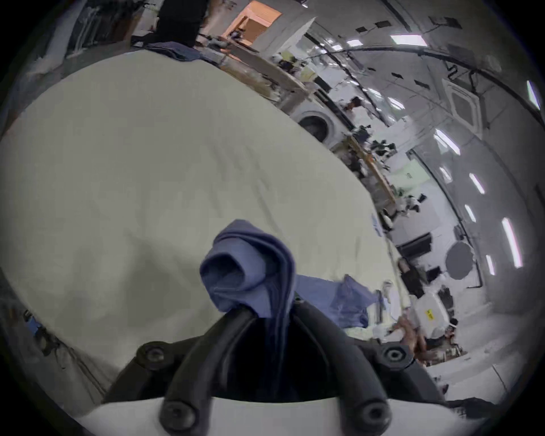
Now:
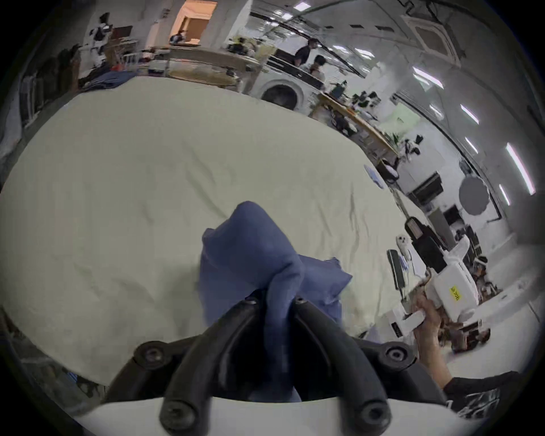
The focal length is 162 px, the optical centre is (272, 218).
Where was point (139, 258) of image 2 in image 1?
[191, 237]
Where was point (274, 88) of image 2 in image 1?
[311, 117]
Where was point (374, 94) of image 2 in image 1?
[393, 146]
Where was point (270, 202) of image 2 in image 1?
[300, 223]
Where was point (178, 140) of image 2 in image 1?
[236, 141]
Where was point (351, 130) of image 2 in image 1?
[362, 174]
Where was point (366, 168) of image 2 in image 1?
[370, 215]
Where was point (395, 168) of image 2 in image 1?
[392, 219]
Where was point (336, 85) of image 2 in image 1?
[361, 127]
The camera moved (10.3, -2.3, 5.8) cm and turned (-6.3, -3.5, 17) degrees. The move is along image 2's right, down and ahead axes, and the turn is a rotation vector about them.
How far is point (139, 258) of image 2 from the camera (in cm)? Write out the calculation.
Same point in image 1: (191, 237)
Lens distortion: too large to triangulate
Depth by eye ≈ 19.4 cm
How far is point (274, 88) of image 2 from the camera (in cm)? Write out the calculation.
Same point in image 1: (311, 117)
Lens distortion: too large to triangulate
Depth by eye ≈ 115.6 cm
